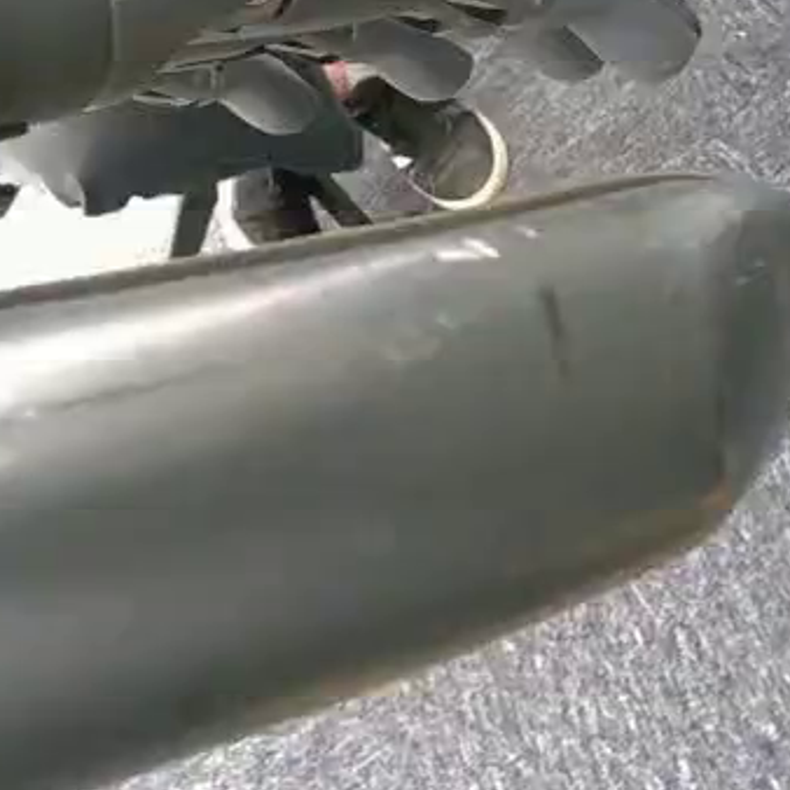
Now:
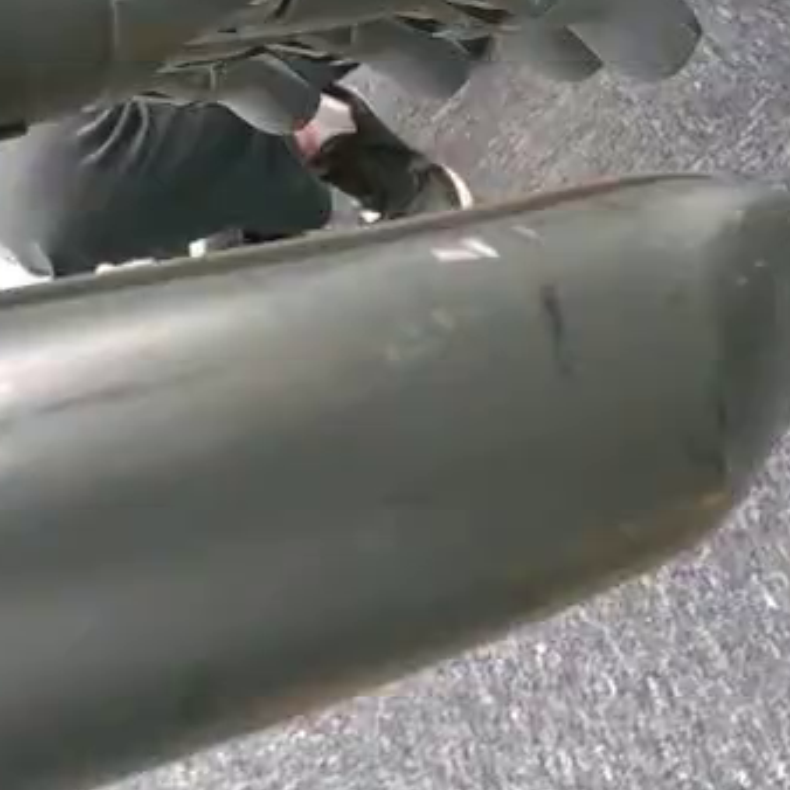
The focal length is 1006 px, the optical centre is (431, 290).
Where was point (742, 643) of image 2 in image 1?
[773, 598]
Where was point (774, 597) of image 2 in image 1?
out of view
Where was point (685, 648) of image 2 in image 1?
[715, 600]
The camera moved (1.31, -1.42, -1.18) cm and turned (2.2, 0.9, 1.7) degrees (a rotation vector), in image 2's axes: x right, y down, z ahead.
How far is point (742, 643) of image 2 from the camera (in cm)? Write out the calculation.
Same point in image 1: (773, 598)
Lens distortion: small
With the camera's turn undone = (773, 598) rotated by (-2.2, -0.9, -1.7) degrees = (769, 629)
Parallax in x = 769 − 742 = 27 px
Pixels from centre = 769 − 431 = 338 px
Depth = (focal length × move right − pixels from centre × move ahead) ÷ parallax = (1006 × 1.31 − 338 × (-1.18)) ÷ 27 = (1317.86 − (-398.84)) ÷ 27 = 1716.7 ÷ 27 = 63.6 cm
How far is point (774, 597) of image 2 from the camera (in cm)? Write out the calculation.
Same point in image 1: out of view, so can't triangulate
Depth ≈ 63.5 cm
